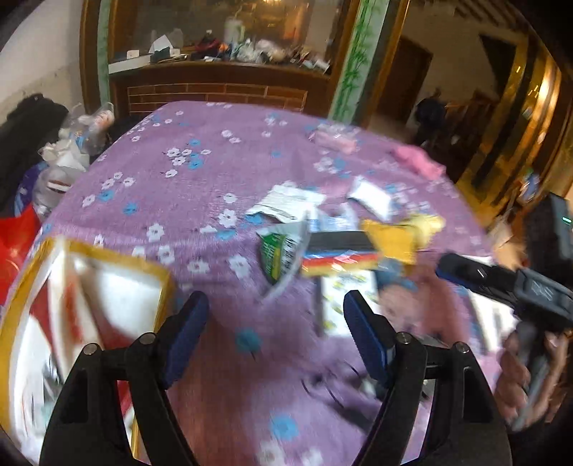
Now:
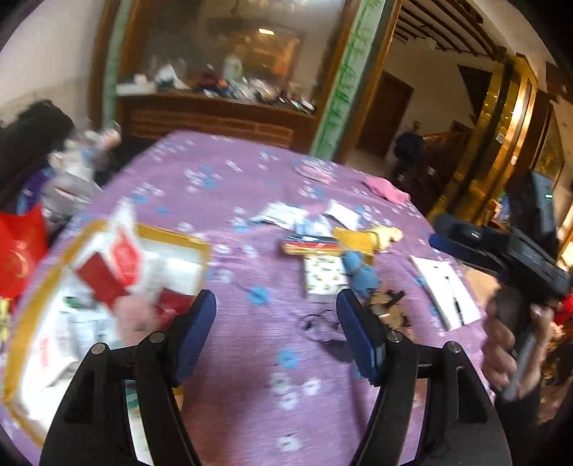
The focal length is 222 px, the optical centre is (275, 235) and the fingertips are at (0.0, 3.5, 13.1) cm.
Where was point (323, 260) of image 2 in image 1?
[348, 278]
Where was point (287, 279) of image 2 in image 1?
[292, 307]
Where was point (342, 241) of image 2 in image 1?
[375, 244]
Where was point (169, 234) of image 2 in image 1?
[123, 256]
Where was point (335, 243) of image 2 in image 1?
[366, 253]
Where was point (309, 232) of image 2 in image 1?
[327, 231]
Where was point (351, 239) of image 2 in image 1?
[385, 239]
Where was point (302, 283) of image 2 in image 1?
[315, 315]
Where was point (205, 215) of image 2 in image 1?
[183, 211]
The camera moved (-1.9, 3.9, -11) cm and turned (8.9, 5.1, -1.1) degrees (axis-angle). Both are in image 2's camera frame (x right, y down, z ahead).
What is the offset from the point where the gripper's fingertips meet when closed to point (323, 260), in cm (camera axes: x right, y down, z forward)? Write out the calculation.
In image 1: (348, 278)
Lens distortion: small
Without the rotation = (348, 278) rotated by (-8.9, -5.1, 1.1) degrees = (328, 315)
Parallax in y = 315 - 260 = 55 px
Pixels from centre = 315 - 235 = 80 px
Depth = (focal length * move down - pixels from centre * move ahead) / parallax = (222 * 3.9 - 80 * (-11)) / 55 = (865.8 - (-880)) / 55 = 1745.8 / 55 = 31.7 cm
Right of the camera ≈ 7.0 cm
Down from the camera ≈ 3.7 cm
Offset = (right, down, depth) - fingertips = (7.0, 3.7, 31.7) - (0.0, 3.5, 13.1) = (7.0, 0.2, 18.6) cm
Is that point where the fingertips would close? no
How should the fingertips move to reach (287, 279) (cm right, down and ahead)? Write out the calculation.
In image 1: (292, 307)
Lens distortion: small
Without the rotation = (292, 307) rotated by (-8.9, -5.1, 1.1) degrees = (271, 347)
Parallax in y = 347 - 279 = 68 px
Pixels from centre = 347 - 235 = 112 px
Depth = (focal length * move down - pixels from centre * move ahead) / parallax = (222 * 3.9 - 112 * (-11)) / 68 = (865.8 - (-1232)) / 68 = 2097.8 / 68 = 30.9 cm
Right of the camera = (x - centre x) * depth / focal length = (287 - 275) * 30.9 / 222 = 1.7 cm
Down from the camera = (y - centre y) * depth / focal length = (279 - 235) * 30.9 / 222 = 6.1 cm
Offset = (right, down, depth) - fingertips = (1.7, 6.1, 30.9) - (0.0, 3.5, 13.1) = (1.7, 2.6, 17.8) cm
Is that point where the fingertips would close? no
